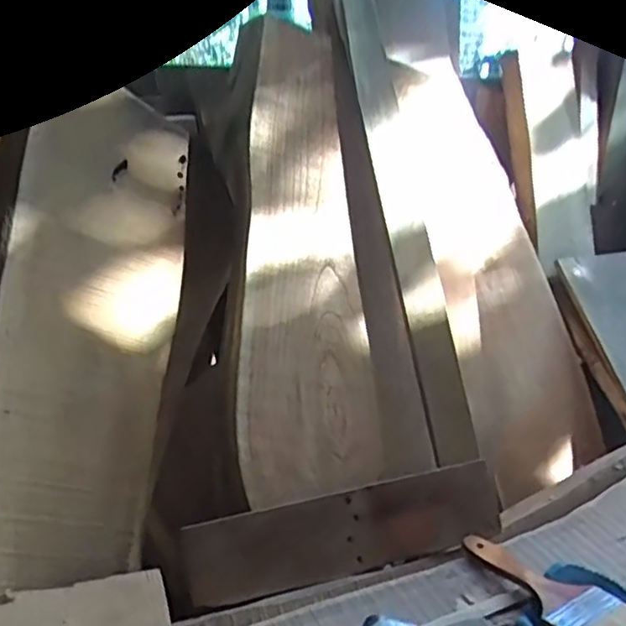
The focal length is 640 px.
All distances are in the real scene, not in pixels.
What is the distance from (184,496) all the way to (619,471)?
0.555m

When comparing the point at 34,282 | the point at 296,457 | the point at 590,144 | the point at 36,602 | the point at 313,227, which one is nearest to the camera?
the point at 36,602

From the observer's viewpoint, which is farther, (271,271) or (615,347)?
(615,347)

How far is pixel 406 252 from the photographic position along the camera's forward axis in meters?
0.772

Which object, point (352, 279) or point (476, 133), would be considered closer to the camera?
point (352, 279)

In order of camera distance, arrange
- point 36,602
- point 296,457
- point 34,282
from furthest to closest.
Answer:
point 296,457
point 34,282
point 36,602

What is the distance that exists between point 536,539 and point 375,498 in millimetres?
183

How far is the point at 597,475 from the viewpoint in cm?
81.2

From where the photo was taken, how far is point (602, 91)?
3.798ft

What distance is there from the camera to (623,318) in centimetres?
106.4

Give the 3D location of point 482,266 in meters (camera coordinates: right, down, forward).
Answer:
(0.259, -0.071, 0.985)

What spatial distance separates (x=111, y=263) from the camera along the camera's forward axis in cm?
67.1

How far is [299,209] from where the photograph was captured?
2.489 feet

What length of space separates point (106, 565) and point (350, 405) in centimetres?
30.2

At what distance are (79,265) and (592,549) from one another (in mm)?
608

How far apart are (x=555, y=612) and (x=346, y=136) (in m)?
0.557

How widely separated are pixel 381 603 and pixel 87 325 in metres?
0.388

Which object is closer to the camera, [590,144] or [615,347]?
[615,347]

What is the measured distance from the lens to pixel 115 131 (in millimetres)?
685

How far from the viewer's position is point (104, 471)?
62.6 cm

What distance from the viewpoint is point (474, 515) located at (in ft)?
2.336

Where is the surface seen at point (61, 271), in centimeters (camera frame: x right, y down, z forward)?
(-24.9, -4.1, 63.4)

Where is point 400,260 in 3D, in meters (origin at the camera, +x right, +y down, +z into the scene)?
(0.106, -0.063, 0.774)
